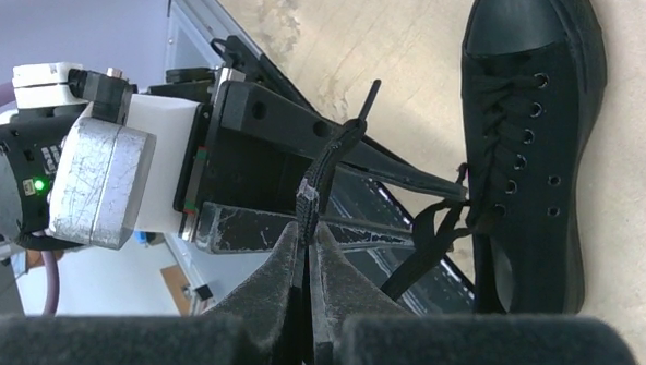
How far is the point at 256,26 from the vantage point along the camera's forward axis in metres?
0.574

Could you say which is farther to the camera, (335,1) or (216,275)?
(216,275)

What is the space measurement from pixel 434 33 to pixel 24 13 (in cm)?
57.2

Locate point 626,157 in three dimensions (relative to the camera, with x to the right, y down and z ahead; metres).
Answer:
(0.184, -0.015, 0.289)

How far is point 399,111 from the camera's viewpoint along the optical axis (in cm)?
42.5

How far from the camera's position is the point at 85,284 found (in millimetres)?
2020

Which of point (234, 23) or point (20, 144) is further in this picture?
point (234, 23)

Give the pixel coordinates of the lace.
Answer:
[332,156]

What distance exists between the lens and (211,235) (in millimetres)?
197

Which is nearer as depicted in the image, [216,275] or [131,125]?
[131,125]

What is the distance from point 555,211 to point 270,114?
19.2 centimetres

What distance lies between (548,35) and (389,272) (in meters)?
0.279

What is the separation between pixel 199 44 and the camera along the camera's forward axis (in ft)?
2.267

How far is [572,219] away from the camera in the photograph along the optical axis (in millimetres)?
299

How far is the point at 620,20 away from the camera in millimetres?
273

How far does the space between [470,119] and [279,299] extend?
271mm

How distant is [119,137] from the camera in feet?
0.525

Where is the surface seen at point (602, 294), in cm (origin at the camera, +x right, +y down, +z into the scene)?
(18.8, 7.5, 32.0)
